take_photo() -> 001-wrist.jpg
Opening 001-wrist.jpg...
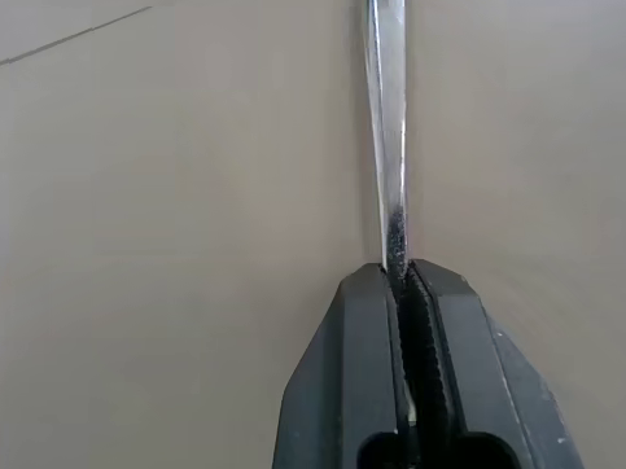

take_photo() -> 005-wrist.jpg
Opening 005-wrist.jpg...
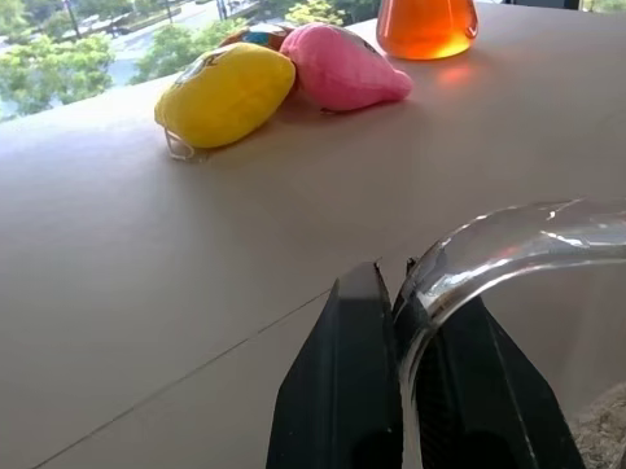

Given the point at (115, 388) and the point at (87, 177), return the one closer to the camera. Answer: The point at (115, 388)
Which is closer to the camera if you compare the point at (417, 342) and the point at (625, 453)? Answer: The point at (417, 342)
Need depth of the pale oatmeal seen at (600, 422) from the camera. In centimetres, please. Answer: Approximately 13.6 centimeters
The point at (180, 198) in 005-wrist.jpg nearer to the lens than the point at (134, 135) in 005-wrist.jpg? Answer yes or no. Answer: Yes
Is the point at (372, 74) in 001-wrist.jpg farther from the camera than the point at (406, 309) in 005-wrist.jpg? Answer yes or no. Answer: Yes
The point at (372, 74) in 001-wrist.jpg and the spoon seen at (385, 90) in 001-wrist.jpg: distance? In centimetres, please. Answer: Approximately 0.5 centimeters
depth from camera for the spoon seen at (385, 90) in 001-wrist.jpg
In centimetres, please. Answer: Approximately 11.3 centimeters
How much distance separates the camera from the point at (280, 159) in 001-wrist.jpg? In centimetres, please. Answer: Approximately 11.4 centimeters
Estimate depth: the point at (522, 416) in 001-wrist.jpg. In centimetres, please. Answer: Approximately 6.0 centimeters
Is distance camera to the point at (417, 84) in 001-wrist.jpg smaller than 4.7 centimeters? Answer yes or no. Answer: No
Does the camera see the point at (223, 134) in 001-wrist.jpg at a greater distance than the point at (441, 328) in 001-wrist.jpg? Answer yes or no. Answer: Yes
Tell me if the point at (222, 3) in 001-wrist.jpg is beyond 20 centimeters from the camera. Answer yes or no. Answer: No
